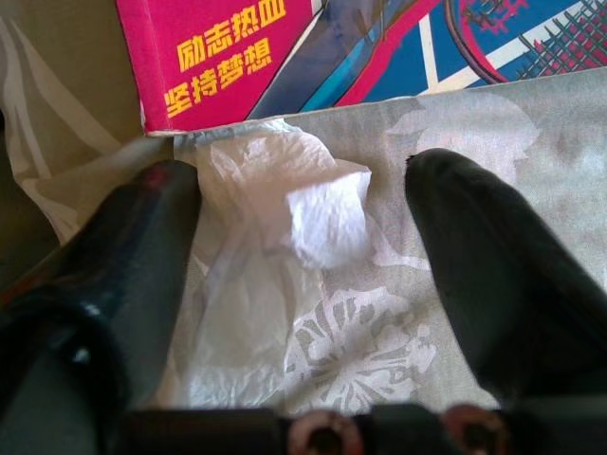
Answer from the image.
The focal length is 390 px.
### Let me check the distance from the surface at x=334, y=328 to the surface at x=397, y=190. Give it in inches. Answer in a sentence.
The 3D distance between the surface at x=334, y=328 and the surface at x=397, y=190 comes to 1.7 inches.

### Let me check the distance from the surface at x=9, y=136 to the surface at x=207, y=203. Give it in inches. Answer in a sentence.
The 3D distance between the surface at x=9, y=136 and the surface at x=207, y=203 comes to 2.6 inches.

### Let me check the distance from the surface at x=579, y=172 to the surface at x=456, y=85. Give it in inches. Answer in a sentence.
The 3D distance between the surface at x=579, y=172 and the surface at x=456, y=85 comes to 1.9 inches.

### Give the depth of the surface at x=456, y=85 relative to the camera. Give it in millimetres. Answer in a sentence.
From where the picture was taken, the surface at x=456, y=85 is about 105 millimetres away.

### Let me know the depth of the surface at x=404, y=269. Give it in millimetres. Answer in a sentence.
The camera sees the surface at x=404, y=269 at a depth of 110 millimetres.

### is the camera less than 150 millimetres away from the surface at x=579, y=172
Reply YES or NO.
YES

